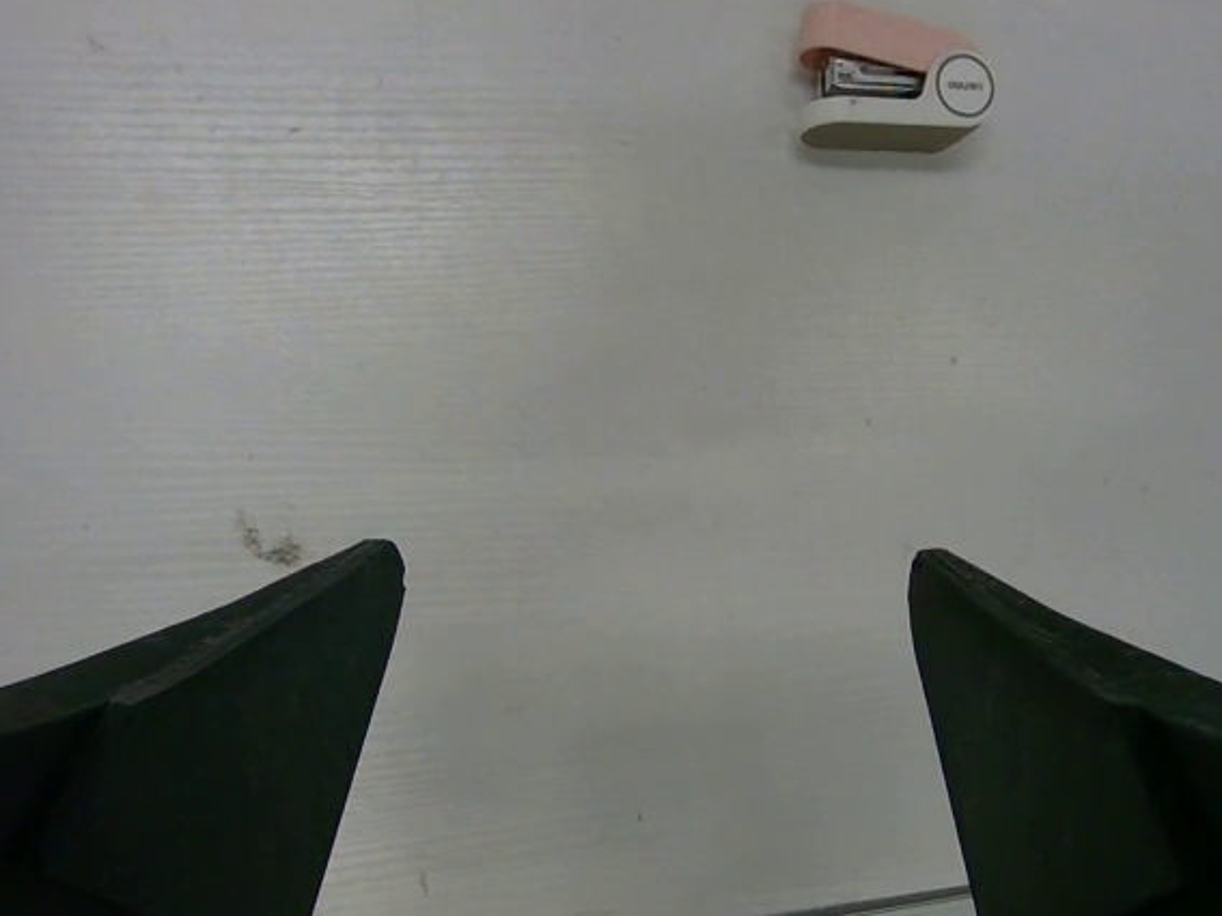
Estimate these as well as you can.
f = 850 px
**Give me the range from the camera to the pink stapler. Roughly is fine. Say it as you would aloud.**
eleven inches

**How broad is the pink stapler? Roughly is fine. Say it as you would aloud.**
two inches

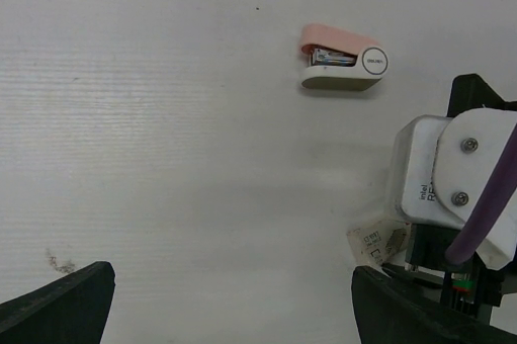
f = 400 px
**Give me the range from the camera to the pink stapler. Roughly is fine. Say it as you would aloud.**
eleven inches

